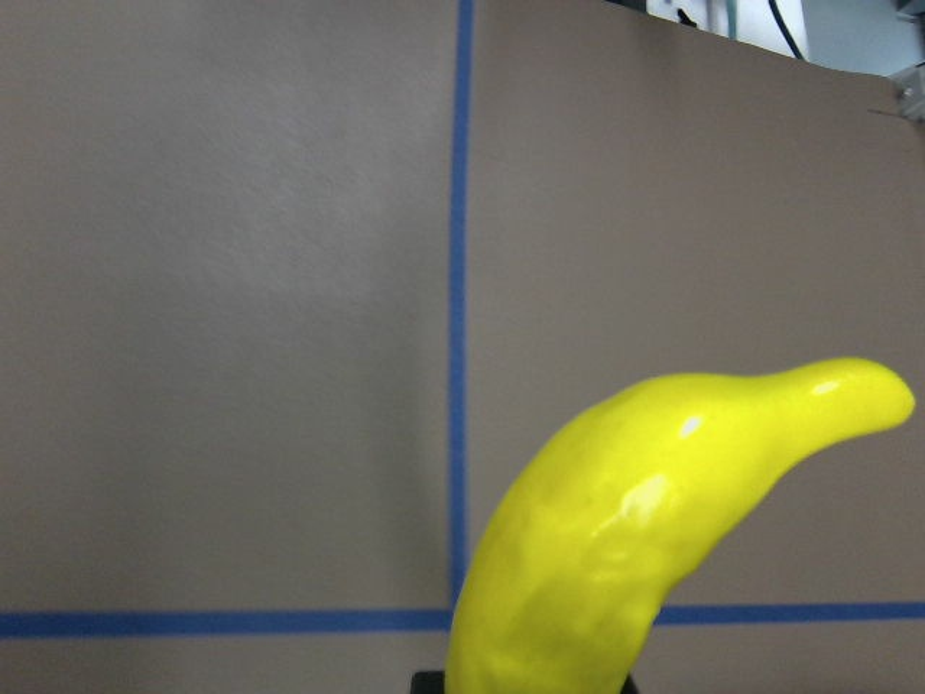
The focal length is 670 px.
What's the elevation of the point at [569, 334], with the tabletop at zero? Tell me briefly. It's 0.0 centimeters up.
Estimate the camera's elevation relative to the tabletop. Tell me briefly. The camera is at 34.0 centimeters.
